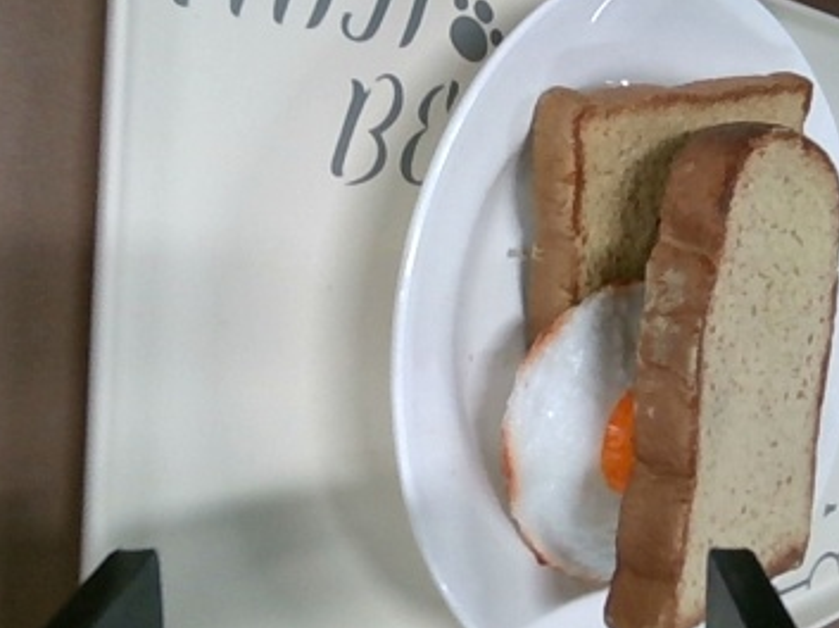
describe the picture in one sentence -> Two slices of bread and a fried egg sit on a white oval plate, on a cream surface with grey lettering and a paw print, with dark gripper tips at the bottom edge.
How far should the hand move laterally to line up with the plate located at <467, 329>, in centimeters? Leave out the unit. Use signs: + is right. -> 0.2
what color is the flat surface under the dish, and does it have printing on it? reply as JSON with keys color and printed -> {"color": "cream", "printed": true}
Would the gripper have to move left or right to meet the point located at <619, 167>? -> right
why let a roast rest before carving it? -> Resting helps it hold on to its juices when it's cut.
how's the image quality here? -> a bit soft and grainy, dim light
